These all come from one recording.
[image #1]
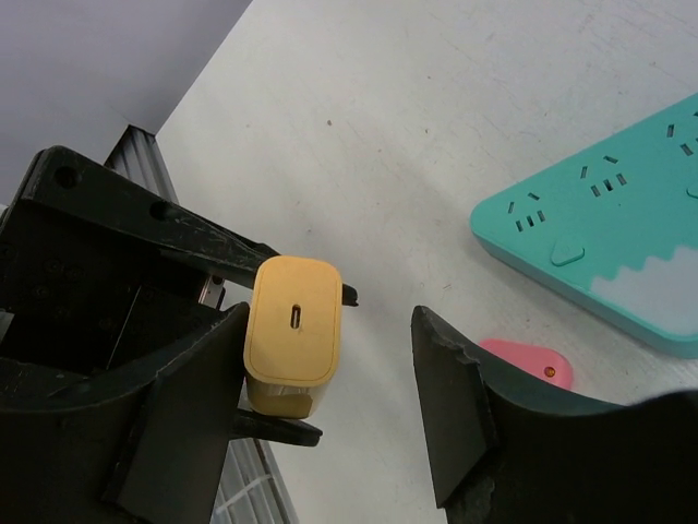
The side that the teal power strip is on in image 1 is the right.
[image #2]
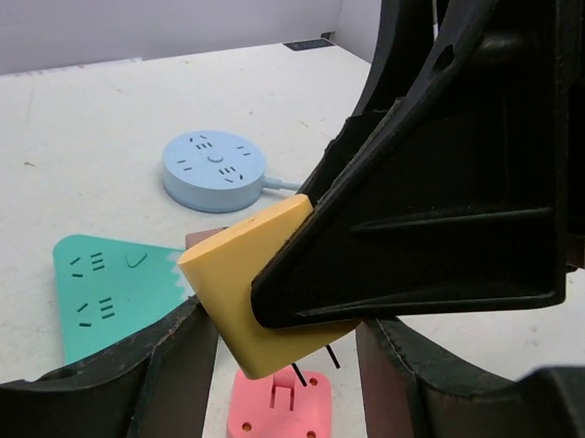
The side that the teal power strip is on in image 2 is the left.
